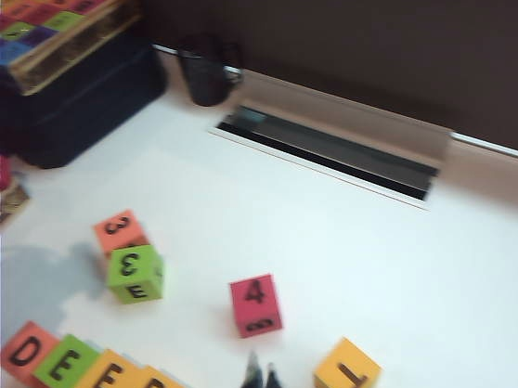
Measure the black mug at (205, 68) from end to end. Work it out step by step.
Physical span ~ 10.7 cm
Endpoints: (183, 76), (242, 57)
Apparent span = sqrt((242 - 183)**2 + (76 - 57)**2) = 62 px
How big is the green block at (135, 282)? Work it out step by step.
Physical span ~ 7.0 cm
Endpoints: (135, 246), (135, 302)
Apparent span = 302 - 246 = 56 px
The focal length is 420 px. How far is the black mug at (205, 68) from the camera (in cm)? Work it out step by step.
Distance = focal length * physical span / apparent span = 420 * 10.7 / 62 = 72.5 cm
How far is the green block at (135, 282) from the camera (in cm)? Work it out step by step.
Distance = focal length * physical span / apparent span = 420 * 7.0 / 56 = 52.5 cm
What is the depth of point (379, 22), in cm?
57.4
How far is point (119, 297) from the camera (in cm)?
51.8
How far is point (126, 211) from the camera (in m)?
0.560
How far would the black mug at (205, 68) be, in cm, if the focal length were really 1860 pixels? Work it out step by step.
Distance = focal length * physical span / apparent span = 1860 * 10.7 / 62 = 321.0 cm
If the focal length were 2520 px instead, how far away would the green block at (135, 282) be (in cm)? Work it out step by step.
Distance = focal length * physical span / apparent span = 2520 * 7.0 / 56 = 315.0 cm
